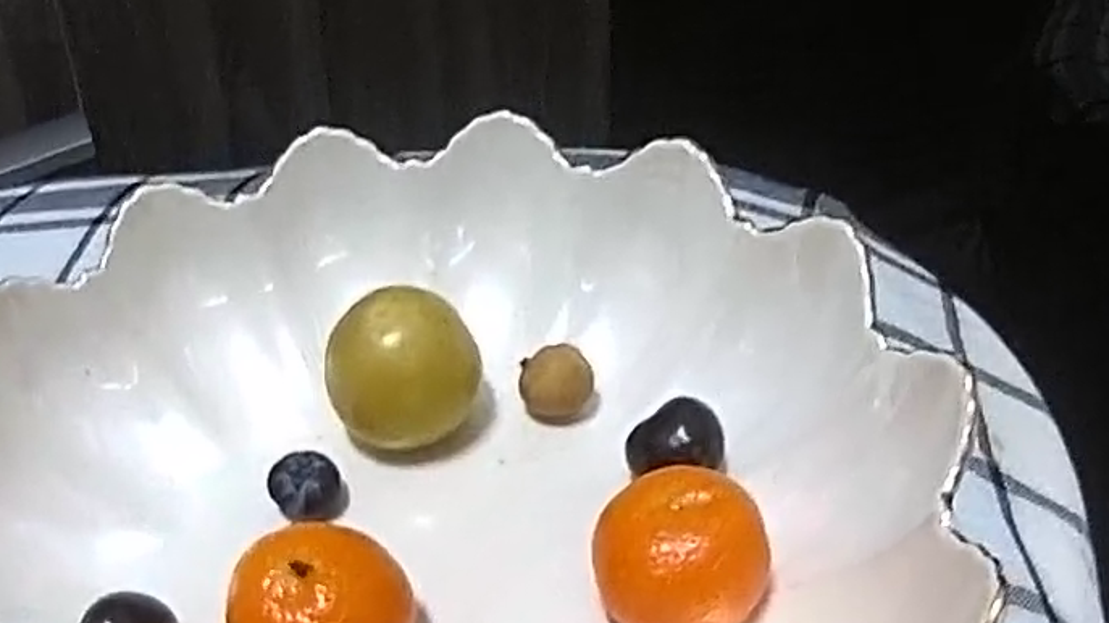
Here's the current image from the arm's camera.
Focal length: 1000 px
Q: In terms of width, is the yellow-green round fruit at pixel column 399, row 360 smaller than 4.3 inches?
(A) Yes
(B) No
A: A
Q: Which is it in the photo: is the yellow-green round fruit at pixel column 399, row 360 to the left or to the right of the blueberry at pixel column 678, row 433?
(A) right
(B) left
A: B
